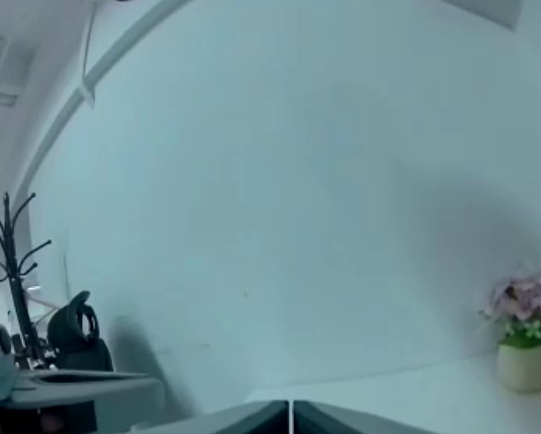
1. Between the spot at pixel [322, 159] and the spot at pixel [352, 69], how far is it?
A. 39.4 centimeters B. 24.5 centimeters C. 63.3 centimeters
B
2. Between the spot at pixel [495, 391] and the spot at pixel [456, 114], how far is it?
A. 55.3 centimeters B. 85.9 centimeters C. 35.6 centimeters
A
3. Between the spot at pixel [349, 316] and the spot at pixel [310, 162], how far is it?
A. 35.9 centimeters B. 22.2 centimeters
A
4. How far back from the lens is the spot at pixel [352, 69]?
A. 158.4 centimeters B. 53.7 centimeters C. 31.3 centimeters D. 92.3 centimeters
B
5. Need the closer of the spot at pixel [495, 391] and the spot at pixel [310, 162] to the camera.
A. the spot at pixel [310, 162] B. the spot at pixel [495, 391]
B
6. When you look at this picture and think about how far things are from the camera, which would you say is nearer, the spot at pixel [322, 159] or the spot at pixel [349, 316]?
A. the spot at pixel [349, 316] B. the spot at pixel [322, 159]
A
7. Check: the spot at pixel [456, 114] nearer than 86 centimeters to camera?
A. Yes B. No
A
